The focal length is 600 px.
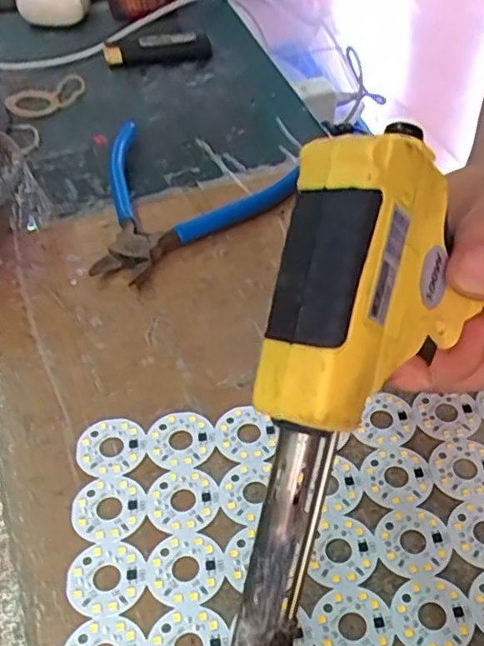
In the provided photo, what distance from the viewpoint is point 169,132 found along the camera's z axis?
459 mm

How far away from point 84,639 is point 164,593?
0.033m

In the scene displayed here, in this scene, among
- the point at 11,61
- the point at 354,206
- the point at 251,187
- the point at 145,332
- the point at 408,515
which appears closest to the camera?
the point at 354,206

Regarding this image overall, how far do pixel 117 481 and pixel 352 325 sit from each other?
13.9cm

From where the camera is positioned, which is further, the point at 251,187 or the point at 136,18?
the point at 136,18

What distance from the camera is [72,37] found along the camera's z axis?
550mm

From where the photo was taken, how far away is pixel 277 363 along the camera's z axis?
0.171m

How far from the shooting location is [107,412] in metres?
0.283

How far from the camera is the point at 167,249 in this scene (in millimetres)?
357

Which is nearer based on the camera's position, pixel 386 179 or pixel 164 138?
pixel 386 179

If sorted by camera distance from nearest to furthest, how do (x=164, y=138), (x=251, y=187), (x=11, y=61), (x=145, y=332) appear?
(x=145, y=332) < (x=251, y=187) < (x=164, y=138) < (x=11, y=61)

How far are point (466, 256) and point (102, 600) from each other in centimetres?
18.1

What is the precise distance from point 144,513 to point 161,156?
27.0cm

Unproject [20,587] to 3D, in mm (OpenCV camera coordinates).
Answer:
(-87, 103, 223)

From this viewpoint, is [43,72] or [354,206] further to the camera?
[43,72]

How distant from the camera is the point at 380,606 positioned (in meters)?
0.206

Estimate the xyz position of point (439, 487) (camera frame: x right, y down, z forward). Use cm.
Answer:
(8.5, 7.0, 24.2)

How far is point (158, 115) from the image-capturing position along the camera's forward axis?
18.62 inches

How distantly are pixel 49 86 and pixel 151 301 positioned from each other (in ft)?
0.822

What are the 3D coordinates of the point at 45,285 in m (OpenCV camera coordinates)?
(-0.106, -0.017, 0.346)

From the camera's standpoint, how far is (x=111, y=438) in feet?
0.888

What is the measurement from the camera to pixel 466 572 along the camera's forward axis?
0.214 meters

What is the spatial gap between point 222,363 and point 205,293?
0.053 m
